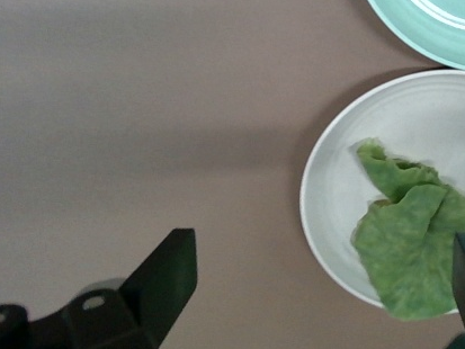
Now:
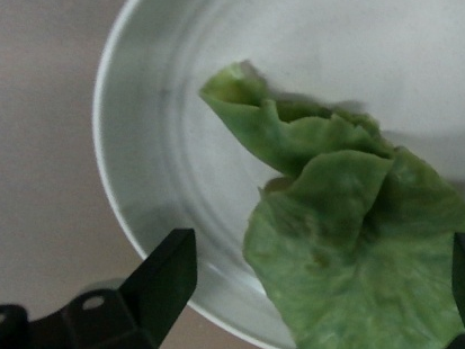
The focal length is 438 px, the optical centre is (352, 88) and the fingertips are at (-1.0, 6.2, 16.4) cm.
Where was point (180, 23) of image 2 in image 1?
[350, 118]
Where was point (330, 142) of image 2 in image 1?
[418, 180]
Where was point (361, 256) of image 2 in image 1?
[424, 243]
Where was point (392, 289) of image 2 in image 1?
[435, 265]
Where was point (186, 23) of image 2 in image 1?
[352, 118]
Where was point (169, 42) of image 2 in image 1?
[342, 127]
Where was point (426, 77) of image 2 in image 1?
[464, 149]
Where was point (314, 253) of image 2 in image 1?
[405, 239]
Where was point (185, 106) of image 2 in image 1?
[338, 158]
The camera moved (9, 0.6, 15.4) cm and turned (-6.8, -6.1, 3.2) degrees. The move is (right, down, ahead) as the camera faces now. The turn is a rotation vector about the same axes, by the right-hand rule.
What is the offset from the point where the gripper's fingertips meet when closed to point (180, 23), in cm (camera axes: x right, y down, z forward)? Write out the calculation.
Same point in image 1: (350, 118)
Lens distortion: small
Corrected for the turn = (350, 118) rotated by (6.8, 6.1, -3.2) degrees = (397, 65)
Parallax in x = 397 - 180 = 217 px
Pixels from centre = 397 - 352 = 45 px
Depth = (focal length * move right - pixels from centre * move ahead) / parallax = (438 * 9 - 45 * 15.4) / 217 = (3942 - 693) / 217 = 3249 / 217 = 15.0 cm
Right of the camera = (x - centre x) * depth / focal length = (180 - 352) * 15.0 / 438 = -5.9 cm
Down from the camera = (y - centre y) * depth / focal length = (23 - 88) * 15.0 / 438 = -2.2 cm
Offset = (right, down, depth) - fingertips = (-5.9, -2.2, 15.0) - (-1.0, 6.2, 16.4) = (-4.9, -8.4, -1.4) cm
If I closed now, would that point be between the fingertips? no
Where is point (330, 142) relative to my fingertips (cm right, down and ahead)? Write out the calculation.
Same point in image 1: (418, 180)
Lens distortion: small
Corrected for the turn = (418, 180) rotated by (6.8, 6.1, -3.2) degrees = (469, 123)
Parallax in x = 469 - 330 = 139 px
Pixels from centre = 469 - 352 = 117 px
Depth = (focal length * move right - pixels from centre * move ahead) / parallax = (438 * 9 - 117 * 15.4) / 139 = (3942 - 1801.8) / 139 = 2140.2 / 139 = 15.4 cm
Right of the camera = (x - centre x) * depth / focal length = (330 - 352) * 15.4 / 438 = -0.8 cm
Down from the camera = (y - centre y) * depth / focal length = (142 - 88) * 15.4 / 438 = 1.9 cm
Offset = (right, down, depth) - fingertips = (-0.8, 1.9, 15.4) - (-1.0, 6.2, 16.4) = (0.2, -4.3, -1.0) cm
If I closed now, would that point be between the fingertips? no
